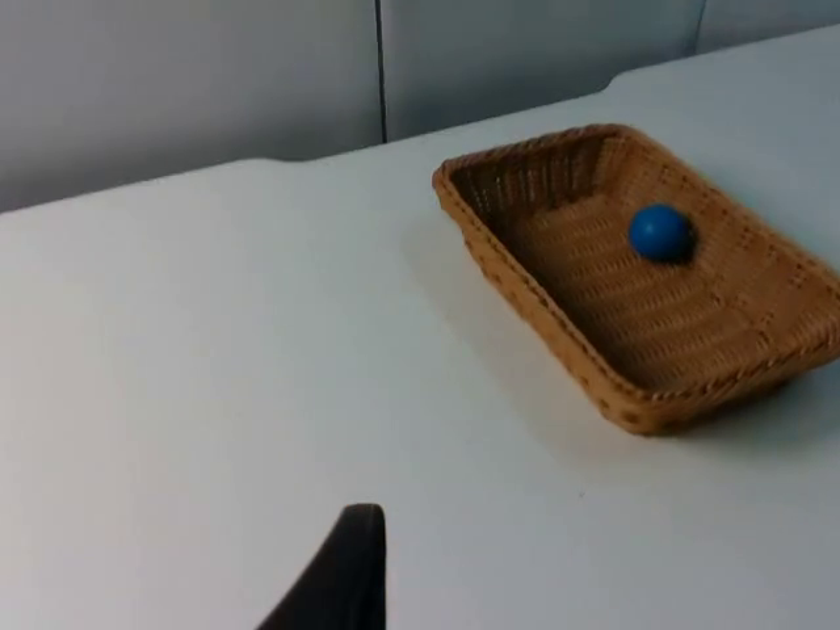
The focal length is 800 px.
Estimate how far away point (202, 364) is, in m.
0.581
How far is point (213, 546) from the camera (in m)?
0.467
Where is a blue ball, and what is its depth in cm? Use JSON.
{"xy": [660, 230], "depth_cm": 62.9}
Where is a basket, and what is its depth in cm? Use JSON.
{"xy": [663, 341], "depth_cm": 58.1}
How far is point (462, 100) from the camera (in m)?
0.879
